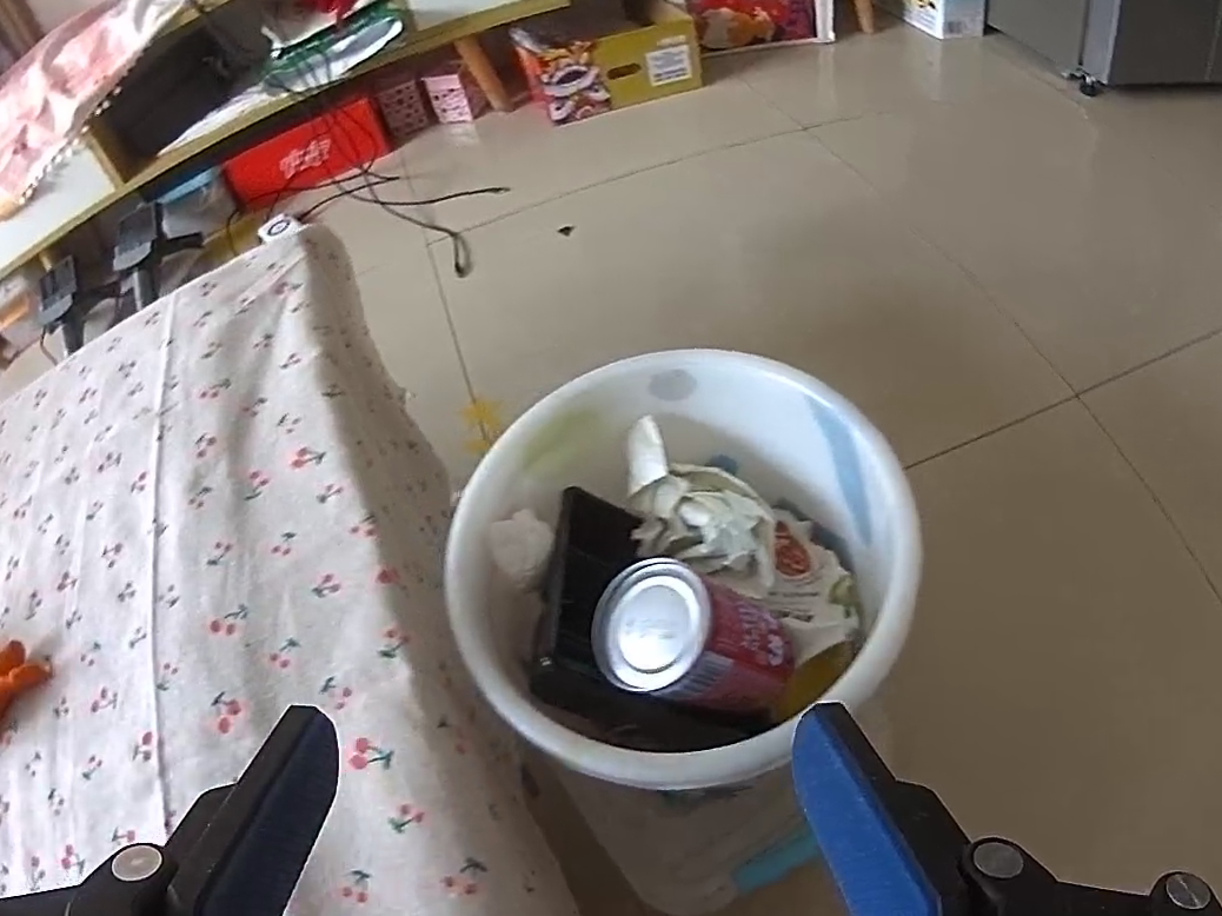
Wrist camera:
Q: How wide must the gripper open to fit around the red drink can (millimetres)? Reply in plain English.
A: Measured across, the red drink can comes to 47 mm.
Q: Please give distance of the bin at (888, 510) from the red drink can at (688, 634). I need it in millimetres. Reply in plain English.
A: The vector from the bin to the red drink can has a length of 92 mm.
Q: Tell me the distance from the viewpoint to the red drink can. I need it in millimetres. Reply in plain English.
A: From the lens, the red drink can is about 260 mm away.
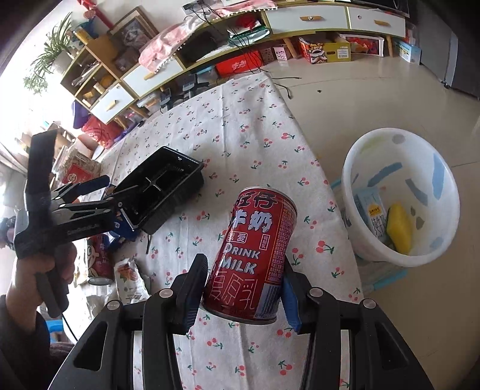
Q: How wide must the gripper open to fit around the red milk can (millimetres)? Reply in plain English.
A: Measured across, the red milk can comes to 35 mm.
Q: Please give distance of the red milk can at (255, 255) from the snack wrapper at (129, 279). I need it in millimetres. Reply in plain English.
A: The vector from the red milk can to the snack wrapper has a length of 241 mm.
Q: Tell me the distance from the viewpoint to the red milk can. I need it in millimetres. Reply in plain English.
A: From the lens, the red milk can is about 89 mm away.
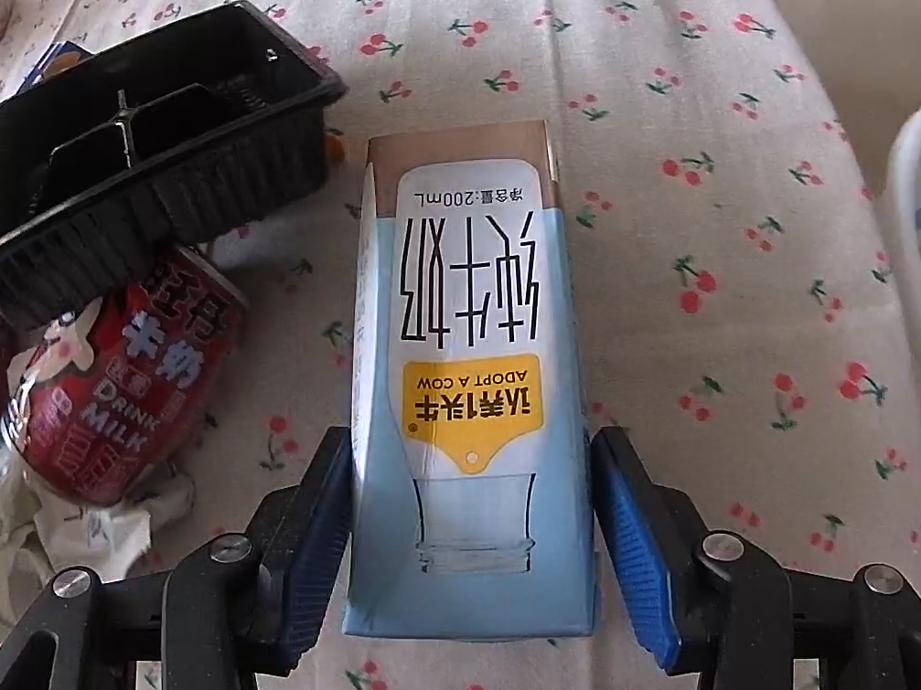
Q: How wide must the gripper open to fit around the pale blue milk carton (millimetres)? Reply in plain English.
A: Measured across, the pale blue milk carton comes to 44 mm.
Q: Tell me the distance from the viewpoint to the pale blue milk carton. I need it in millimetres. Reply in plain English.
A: From the lens, the pale blue milk carton is about 109 mm away.
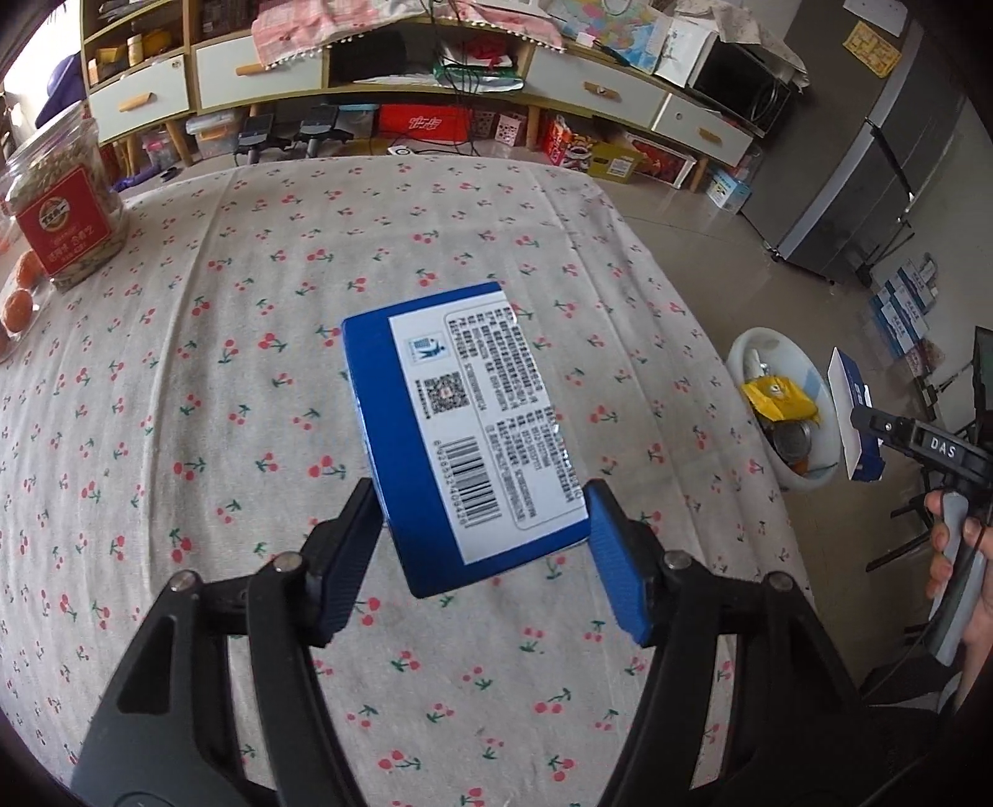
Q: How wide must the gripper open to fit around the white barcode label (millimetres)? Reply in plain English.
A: Measured across, the white barcode label comes to 39 mm.
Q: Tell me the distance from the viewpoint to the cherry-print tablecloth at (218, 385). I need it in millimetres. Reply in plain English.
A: From the lens, the cherry-print tablecloth is about 179 mm away.
